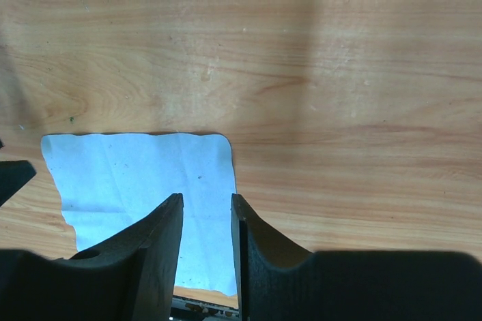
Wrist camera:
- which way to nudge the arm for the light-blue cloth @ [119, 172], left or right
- left
